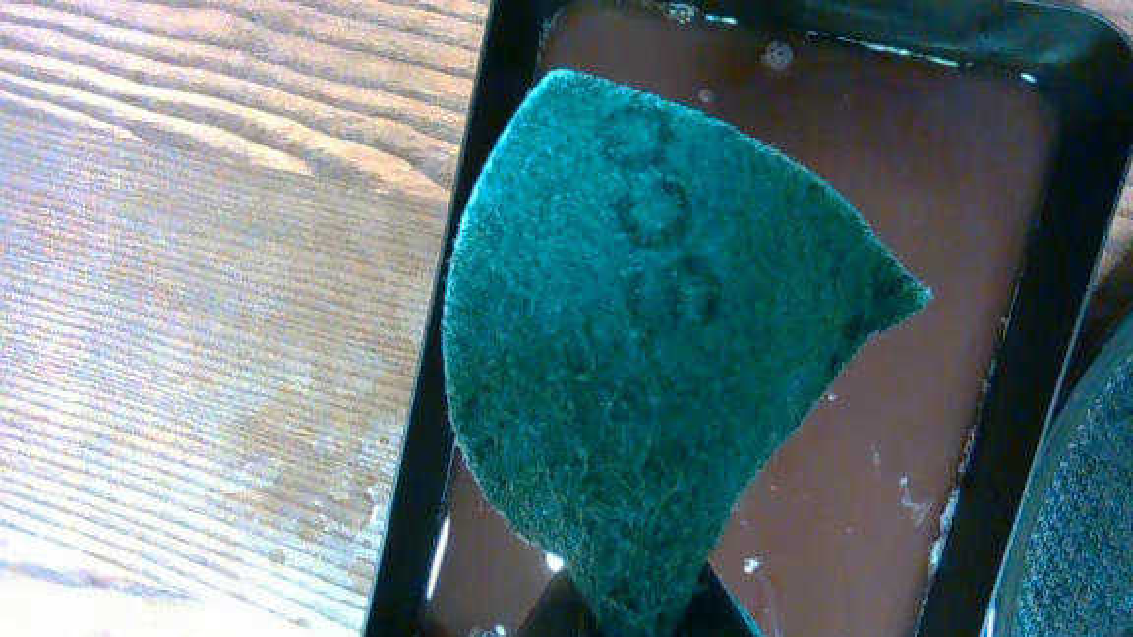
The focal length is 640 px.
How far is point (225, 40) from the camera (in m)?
0.247
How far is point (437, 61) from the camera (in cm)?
23.7
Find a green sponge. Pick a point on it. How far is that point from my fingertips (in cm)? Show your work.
Where the fingertips would meet: pixel (628, 580), depth ≈ 9.5 cm
Green sponge: pixel (675, 286), depth ≈ 7.4 cm
Forward = object depth − fingertip depth = 7.4 − 9.5 = -2.1 cm
Right of the fingertips ≈ 0.6 cm
Down from the fingertips ≈ -4.2 cm
Distance = √(forward² + right² + down²) = √((-2.1)² + 0.6² + (-4.2)²) = 4.7 cm
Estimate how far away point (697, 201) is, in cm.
7.7
